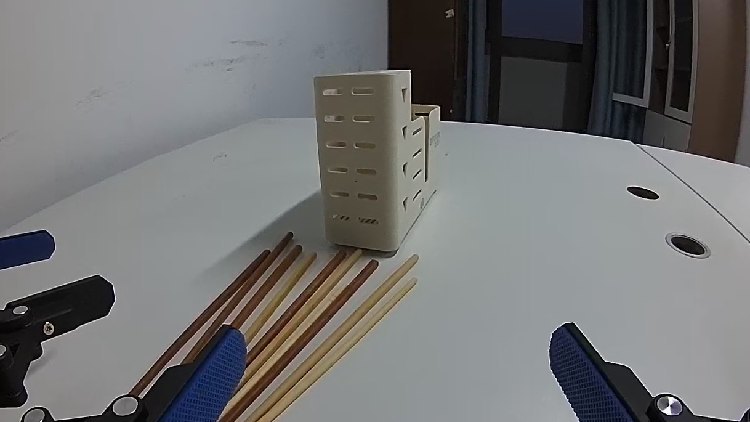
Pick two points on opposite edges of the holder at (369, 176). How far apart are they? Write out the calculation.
Actual size ≈ 16.2 cm
Edges: (375, 71), (384, 251)
Size in pixels = √((384 − 375)² + (251 − 71)²) = 180 px
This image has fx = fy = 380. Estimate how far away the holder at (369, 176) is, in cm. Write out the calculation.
Depth = focal length × actual size ÷ size in pixels = 380 × 16.2 ÷ 180 = 34.2 cm
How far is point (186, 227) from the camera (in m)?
0.428
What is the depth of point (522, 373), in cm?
22.4
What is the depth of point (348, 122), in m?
0.315
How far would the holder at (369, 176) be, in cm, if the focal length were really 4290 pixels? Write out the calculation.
Depth = focal length × actual size ÷ size in pixels = 4290 × 16.2 ÷ 180 = 386.1 cm
